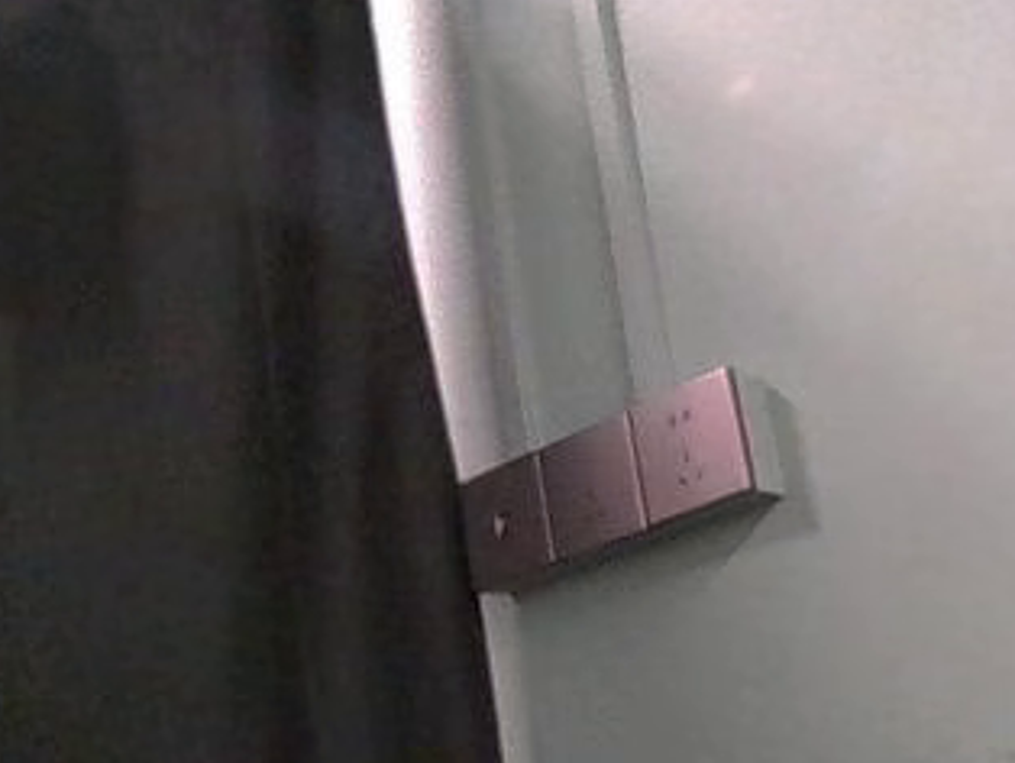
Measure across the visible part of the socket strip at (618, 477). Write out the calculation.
Physical size ≈ 8.8 cm
Edge pixels: (599, 424), (642, 542)
Size in pixels = √((642 - 599)² + (542 - 424)²) = 126 px
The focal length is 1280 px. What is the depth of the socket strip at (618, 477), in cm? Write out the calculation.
Distance = focal length · physical size / size in pixels = 1280 · 8.8 / 126 = 89.4 cm
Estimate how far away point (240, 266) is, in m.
0.967
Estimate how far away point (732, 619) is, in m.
0.840
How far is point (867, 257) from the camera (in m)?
0.812
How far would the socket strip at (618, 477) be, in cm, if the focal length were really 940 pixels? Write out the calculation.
Distance = focal length · physical size / size in pixels = 940 · 8.8 / 126 = 65.7 cm
